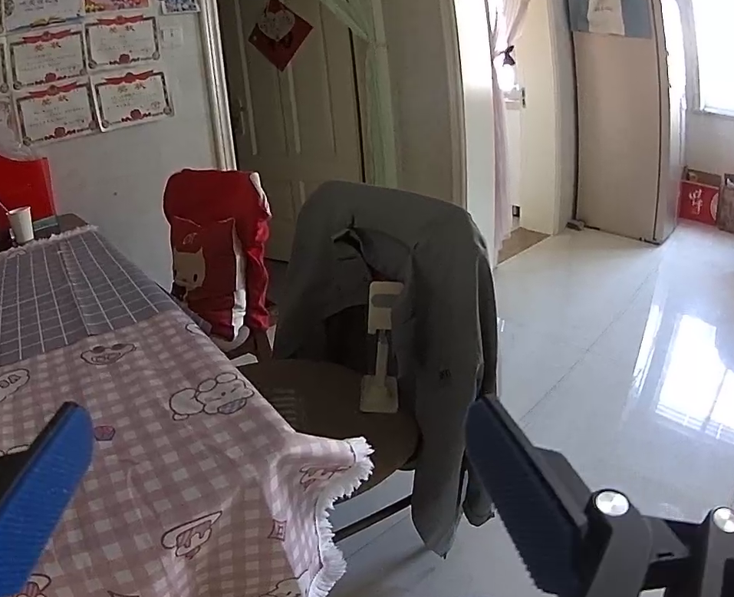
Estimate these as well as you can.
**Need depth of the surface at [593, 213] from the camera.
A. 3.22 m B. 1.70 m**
A

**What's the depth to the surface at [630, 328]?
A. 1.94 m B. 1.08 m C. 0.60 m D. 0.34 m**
A

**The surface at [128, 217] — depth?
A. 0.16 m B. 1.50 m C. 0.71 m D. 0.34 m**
B

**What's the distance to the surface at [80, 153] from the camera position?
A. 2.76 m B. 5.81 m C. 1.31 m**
C

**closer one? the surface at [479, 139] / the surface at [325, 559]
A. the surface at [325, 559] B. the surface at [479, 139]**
A

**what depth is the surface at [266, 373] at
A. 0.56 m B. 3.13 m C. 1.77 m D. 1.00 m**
D

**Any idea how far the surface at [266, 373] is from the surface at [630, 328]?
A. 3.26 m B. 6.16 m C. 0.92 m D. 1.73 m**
D

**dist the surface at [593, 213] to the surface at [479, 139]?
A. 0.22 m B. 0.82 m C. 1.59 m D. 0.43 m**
C

